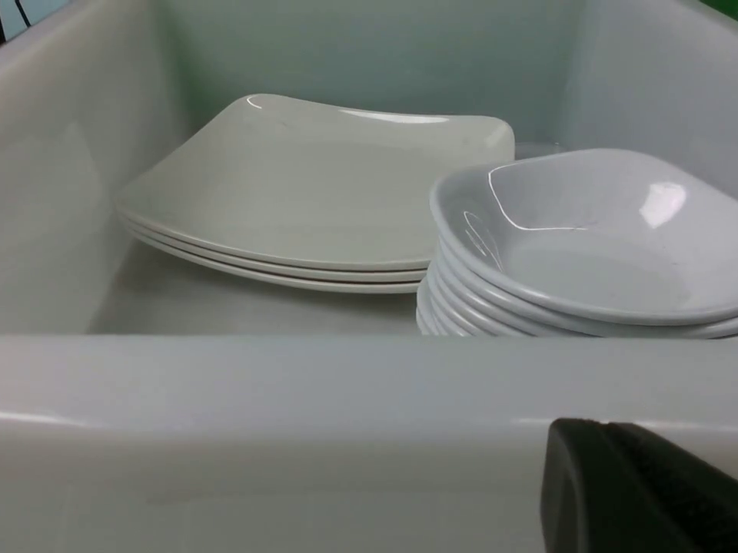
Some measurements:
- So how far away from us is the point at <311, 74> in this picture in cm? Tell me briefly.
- Maybe 59.8 centimetres.
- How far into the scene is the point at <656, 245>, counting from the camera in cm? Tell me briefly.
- Maybe 29.7 centimetres.
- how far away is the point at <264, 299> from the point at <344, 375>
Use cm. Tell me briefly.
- Estimated: 28.0 centimetres.
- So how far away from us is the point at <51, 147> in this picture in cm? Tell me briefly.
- Approximately 36.6 centimetres.
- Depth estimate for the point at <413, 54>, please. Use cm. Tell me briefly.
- Its depth is about 58.9 centimetres.
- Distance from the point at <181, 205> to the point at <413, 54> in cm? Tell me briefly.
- Straight line: 24.9 centimetres.
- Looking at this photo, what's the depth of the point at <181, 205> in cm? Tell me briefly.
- Roughly 46.4 centimetres from the viewpoint.
